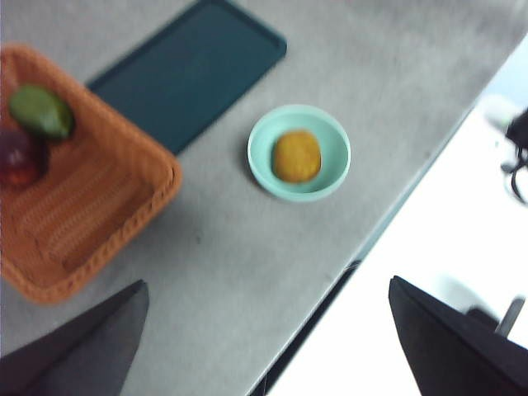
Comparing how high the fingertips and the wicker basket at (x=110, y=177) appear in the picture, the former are lower.
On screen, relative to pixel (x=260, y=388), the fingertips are higher.
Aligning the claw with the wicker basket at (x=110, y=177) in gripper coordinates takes 7.6 in to the left and 2.6 in down.
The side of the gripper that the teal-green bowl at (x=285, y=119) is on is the right.
